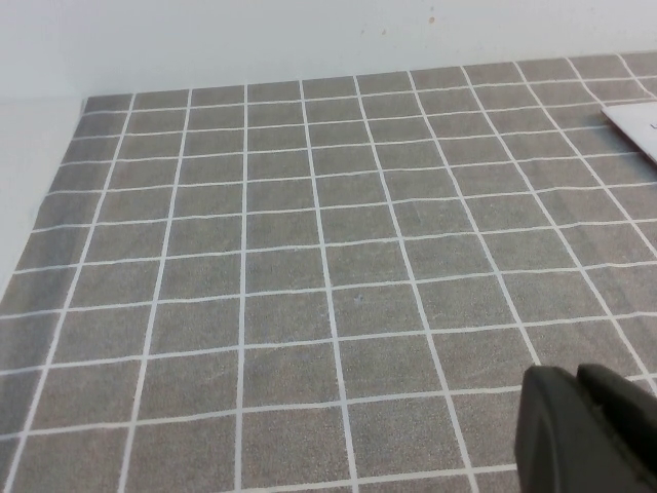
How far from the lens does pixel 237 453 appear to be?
282mm

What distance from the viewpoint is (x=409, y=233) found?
0.404 meters

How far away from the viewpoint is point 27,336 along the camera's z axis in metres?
0.343

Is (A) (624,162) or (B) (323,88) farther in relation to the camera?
(B) (323,88)

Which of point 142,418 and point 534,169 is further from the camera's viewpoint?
point 534,169

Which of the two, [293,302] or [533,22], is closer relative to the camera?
[293,302]

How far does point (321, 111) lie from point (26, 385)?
33.4cm

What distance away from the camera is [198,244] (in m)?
0.401

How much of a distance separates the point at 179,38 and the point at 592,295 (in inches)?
16.07

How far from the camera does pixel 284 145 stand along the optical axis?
500 mm

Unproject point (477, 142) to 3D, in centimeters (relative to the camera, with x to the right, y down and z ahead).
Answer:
(12.2, -9.0, 49.7)

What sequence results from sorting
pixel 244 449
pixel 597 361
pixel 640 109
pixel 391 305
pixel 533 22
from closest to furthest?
pixel 244 449
pixel 597 361
pixel 391 305
pixel 640 109
pixel 533 22

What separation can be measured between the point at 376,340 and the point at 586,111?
0.326 meters

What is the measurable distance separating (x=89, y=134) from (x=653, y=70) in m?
0.516

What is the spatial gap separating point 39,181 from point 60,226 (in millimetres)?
68

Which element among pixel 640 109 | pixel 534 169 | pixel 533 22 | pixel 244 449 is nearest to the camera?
pixel 244 449

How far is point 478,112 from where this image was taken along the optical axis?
535 millimetres

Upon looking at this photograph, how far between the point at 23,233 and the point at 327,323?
0.725 feet

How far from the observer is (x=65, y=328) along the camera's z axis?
34.6 centimetres

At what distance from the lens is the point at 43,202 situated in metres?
0.443

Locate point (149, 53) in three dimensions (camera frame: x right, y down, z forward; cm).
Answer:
(-15.8, -18.1, 56.2)

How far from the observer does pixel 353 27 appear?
0.570 meters

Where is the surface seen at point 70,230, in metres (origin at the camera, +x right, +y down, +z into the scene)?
(-0.170, -0.016, 0.417)
